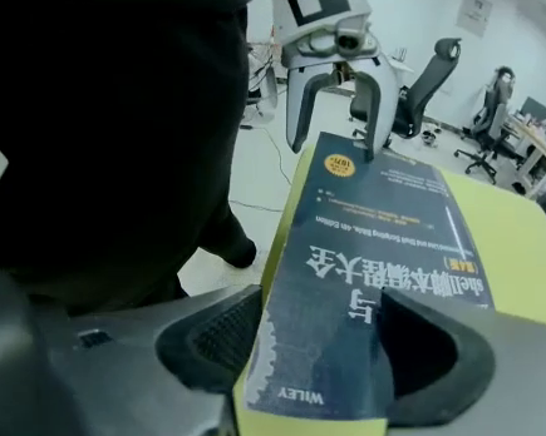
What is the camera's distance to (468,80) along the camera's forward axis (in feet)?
4.69

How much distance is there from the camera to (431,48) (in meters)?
1.42

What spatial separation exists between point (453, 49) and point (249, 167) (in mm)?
1756

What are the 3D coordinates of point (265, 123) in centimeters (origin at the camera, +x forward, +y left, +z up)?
(194.8, 11.2, 103.2)

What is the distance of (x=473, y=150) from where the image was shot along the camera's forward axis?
68.74 inches

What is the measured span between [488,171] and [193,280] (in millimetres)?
3111

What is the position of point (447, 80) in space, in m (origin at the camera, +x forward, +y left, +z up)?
(1.619, -2.511, 2.054)

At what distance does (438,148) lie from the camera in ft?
5.64

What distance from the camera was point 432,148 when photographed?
171.9 cm

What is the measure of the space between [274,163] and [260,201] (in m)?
0.42

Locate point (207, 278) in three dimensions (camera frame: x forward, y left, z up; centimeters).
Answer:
(97.9, 34.2, -31.4)

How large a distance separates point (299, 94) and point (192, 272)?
103.5cm

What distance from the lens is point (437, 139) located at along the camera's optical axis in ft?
6.12

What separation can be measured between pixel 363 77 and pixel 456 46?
4.916ft

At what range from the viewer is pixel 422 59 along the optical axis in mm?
1611

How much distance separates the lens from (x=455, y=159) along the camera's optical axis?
1587 millimetres

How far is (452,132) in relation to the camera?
2092 millimetres
